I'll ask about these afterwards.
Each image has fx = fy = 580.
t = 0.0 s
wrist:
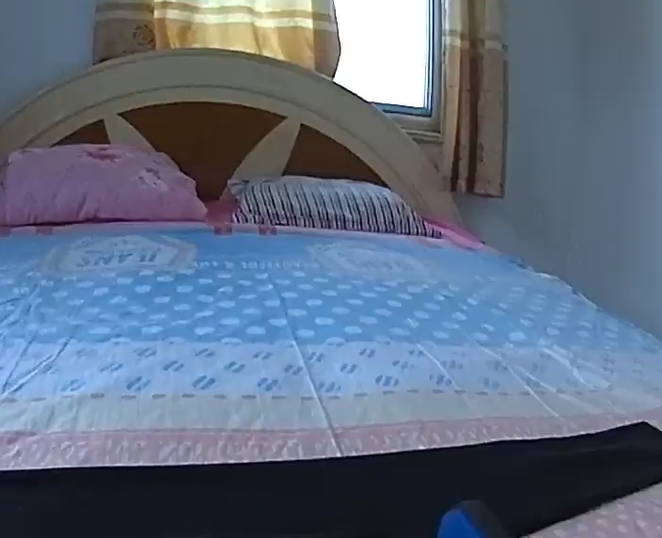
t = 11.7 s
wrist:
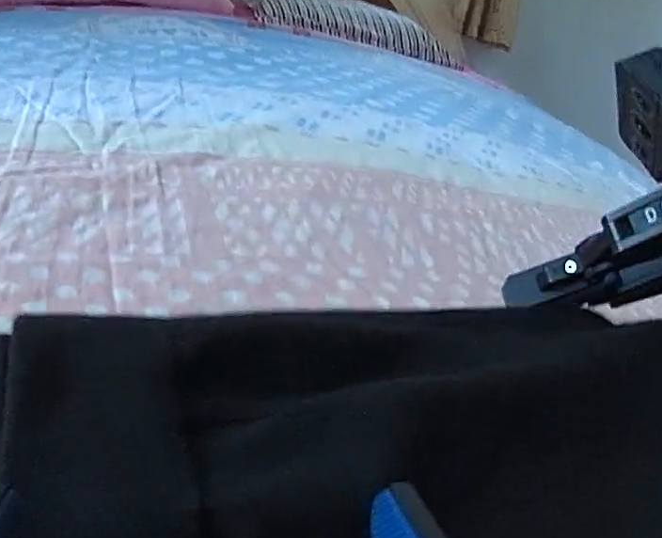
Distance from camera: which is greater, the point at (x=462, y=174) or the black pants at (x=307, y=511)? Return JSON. {"answer": "point at (x=462, y=174)"}
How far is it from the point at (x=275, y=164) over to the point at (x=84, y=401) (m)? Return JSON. {"answer_m": 0.29}
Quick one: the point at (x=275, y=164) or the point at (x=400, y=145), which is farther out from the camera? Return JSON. {"answer": "point at (x=400, y=145)"}
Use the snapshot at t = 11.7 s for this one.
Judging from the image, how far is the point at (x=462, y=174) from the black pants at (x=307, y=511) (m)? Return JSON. {"answer_m": 0.46}
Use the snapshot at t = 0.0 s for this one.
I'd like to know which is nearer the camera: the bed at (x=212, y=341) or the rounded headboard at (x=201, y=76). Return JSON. {"answer": "bed"}
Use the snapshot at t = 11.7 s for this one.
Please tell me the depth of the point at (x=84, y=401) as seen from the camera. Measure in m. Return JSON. {"answer_m": 0.14}
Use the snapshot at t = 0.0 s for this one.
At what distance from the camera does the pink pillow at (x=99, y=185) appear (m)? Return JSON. {"answer_m": 1.45}
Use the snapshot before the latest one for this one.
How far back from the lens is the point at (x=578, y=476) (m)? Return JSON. {"answer_m": 0.50}
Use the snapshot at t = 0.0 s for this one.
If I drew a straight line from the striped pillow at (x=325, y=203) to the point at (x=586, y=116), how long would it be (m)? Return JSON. {"answer_m": 1.35}
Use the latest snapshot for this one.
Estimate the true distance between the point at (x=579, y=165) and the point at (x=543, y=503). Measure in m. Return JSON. {"answer_m": 0.79}
